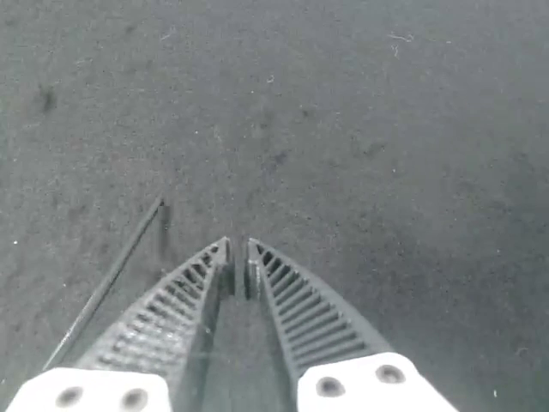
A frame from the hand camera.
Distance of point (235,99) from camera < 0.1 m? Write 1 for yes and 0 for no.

0

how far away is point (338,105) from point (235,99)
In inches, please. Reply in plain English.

distance from point (235,99) to point (338,105) is roughly 2.7 in

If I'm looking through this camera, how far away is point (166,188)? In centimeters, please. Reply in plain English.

Seen from the camera, point (166,188) lies at a depth of 23.4 cm.

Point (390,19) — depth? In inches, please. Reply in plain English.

Relative to the camera, point (390,19) sits at a depth of 11.0 in.

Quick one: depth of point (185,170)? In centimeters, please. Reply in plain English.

Point (185,170) has a depth from the camera of 23.9 cm.

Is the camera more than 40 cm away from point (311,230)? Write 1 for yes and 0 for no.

0

